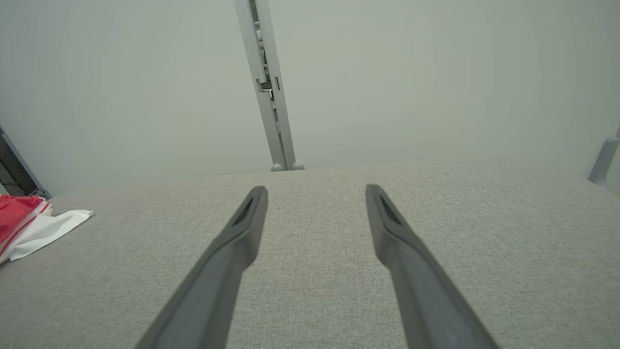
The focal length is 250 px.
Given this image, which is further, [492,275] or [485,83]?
[485,83]

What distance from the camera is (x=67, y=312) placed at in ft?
0.788

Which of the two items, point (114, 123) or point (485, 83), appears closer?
point (485, 83)

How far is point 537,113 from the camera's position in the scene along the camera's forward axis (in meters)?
0.657

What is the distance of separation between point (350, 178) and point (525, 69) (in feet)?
1.908

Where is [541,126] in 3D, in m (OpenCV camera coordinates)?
(0.645, -0.132, 0.672)

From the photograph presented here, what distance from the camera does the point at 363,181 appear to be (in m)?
0.396

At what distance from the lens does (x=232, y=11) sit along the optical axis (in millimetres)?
610

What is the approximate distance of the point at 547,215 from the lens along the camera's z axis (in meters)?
0.281

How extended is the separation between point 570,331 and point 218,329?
258 mm

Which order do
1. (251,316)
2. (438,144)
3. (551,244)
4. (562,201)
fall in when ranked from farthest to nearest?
(438,144)
(562,201)
(551,244)
(251,316)

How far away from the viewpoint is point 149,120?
0.780 metres

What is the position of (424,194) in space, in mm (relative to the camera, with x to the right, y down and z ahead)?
(158, 28, 341)

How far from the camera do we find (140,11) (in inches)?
24.68

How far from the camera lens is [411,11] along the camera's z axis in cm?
57.2

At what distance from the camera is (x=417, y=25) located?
0.584 meters

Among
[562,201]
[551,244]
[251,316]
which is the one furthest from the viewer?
[562,201]

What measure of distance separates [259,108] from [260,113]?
15mm

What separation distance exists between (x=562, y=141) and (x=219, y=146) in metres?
1.021

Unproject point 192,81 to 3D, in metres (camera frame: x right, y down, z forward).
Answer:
(-0.338, -0.268, 0.704)

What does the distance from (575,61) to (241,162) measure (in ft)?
3.126

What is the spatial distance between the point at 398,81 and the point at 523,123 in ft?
1.226
